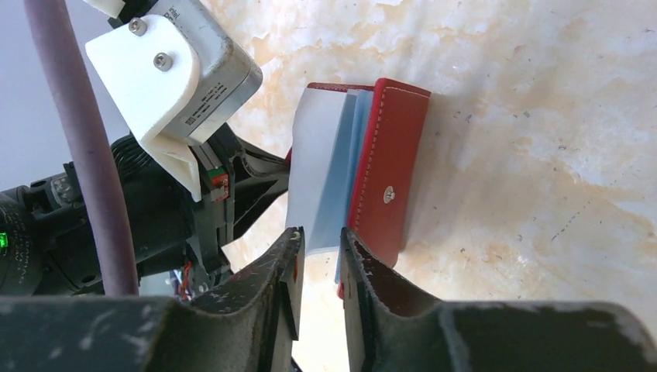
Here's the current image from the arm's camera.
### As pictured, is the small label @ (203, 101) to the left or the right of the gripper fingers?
Left

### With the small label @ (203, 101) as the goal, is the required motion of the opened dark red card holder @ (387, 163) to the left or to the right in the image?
Left

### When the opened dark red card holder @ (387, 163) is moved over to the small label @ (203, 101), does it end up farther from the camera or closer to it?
Closer

